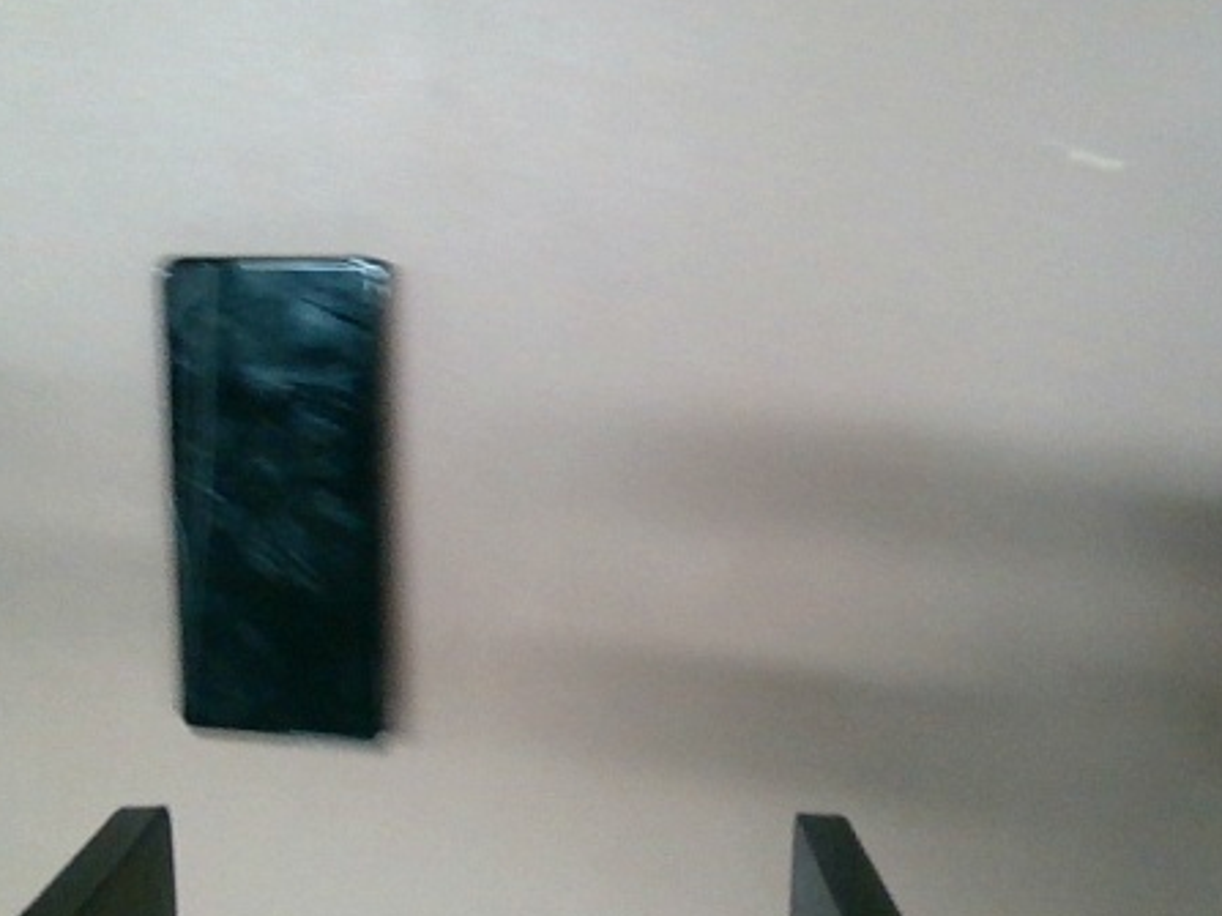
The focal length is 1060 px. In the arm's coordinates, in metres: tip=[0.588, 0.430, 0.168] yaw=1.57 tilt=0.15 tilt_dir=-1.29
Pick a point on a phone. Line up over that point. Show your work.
Phone: at (272, 340)
Spot straight below the gripper: (599, 562)
Offset right in the picture ≈ -0.102 m
Offset up in the picture ≈ 0.069 m
Picture right, in the arm's axes = (cos(yaw), sin(yaw)) = (cos(1.57), sin(1.57)) = (0.001, 1.000)
Picture up, in the arm's axes = (-sin(yaw), cos(yaw)) = (-1.000, 0.001)
Move = offset right × picture right + offset up × picture up = -0.102 × (0.001, 1.000) + 0.069 × (-1.000, 0.001) = (-0.069, -0.102) m
Target = tip + move = (0.588, 0.430) + (-0.069, -0.102) = (0.519, 0.328) m
Distance to move = √((-0.069)² + (-0.102)²) = 0.123 m
Lined up before moving (within 0.02 m)? 0.123 ≥ 0.02, so no
